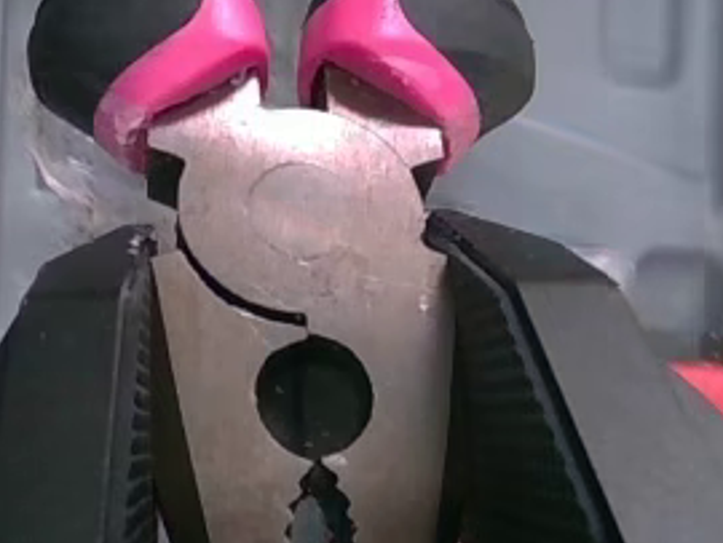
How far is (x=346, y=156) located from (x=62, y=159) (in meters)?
0.063

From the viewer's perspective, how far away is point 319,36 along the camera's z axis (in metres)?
0.095

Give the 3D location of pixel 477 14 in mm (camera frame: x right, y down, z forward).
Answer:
(11, -24, 98)

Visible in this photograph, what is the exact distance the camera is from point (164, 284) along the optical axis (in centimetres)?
8.6

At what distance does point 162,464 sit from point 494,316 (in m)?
0.028

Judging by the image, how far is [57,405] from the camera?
0.066 meters

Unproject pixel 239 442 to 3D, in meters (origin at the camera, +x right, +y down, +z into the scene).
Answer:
(-0.010, 0.013, 0.083)

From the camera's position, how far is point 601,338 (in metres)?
0.073

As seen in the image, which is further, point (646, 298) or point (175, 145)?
point (646, 298)

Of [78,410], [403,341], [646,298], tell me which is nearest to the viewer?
[78,410]

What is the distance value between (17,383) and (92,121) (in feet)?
0.111

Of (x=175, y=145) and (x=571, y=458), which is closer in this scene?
(x=571, y=458)

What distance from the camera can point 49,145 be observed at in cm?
13.9

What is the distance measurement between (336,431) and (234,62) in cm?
3.3

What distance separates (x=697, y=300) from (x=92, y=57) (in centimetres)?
11.1

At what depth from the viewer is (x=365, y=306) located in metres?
0.087

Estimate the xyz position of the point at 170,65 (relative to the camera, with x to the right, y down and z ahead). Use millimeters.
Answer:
(-17, -18, 90)

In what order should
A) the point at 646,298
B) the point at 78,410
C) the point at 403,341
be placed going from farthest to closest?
the point at 646,298 > the point at 403,341 > the point at 78,410

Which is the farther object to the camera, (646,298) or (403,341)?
(646,298)

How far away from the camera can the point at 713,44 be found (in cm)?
16.8

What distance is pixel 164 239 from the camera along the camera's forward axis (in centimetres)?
9.3

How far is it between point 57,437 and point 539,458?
30 mm

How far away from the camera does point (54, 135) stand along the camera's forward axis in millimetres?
139
